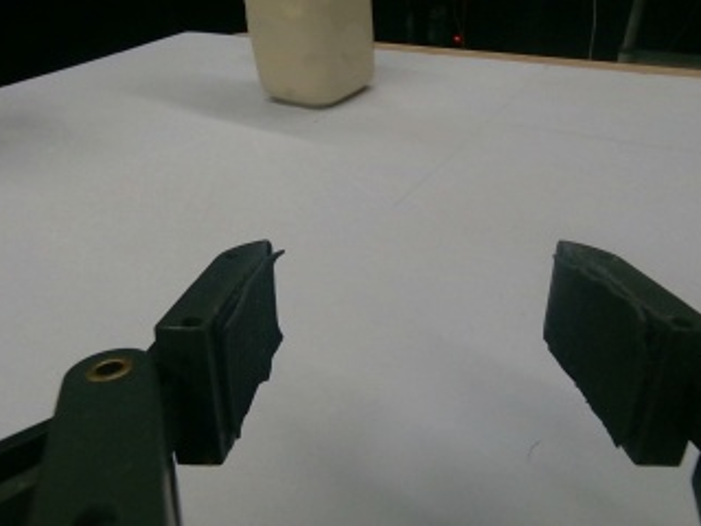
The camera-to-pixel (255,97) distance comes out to 42.3 cm.
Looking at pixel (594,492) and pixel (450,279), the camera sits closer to pixel (594,492).
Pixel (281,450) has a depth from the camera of 14.8 cm.
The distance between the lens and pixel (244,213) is 26.4 cm.
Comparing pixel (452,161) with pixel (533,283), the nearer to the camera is pixel (533,283).
